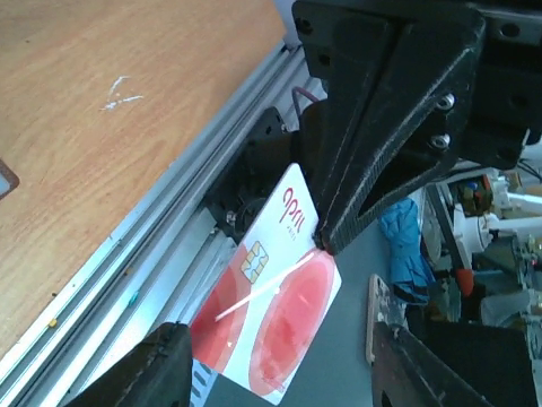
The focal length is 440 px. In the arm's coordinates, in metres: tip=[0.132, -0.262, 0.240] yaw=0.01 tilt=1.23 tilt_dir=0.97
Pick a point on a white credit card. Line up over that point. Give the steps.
White credit card: at (253, 330)
Where the gripper would land: (193, 349)
Gap right in the image ≈ 0.024 m
Gap up in the image ≈ 0.007 m
Image right, in the arm's axes = (cos(yaw), sin(yaw)) = (cos(0.01), sin(0.01)) = (1.000, 0.010)
Image up, in the arm's axes = (-sin(yaw), cos(yaw)) = (-0.010, 1.000)
Move = gap right × image right + gap up × image up = 0.024 × (1.000, 0.010) + 0.007 × (-0.010, 1.000) = (0.024, 0.007) m
Goal = tip + move = (0.132, -0.262) + (0.024, 0.007) = (0.156, -0.255) m
Length of the move = √(0.024² + 0.007²) = 0.025 m
Lined up before moving (within 0.02 m)? 0.025 ≥ 0.02, so no
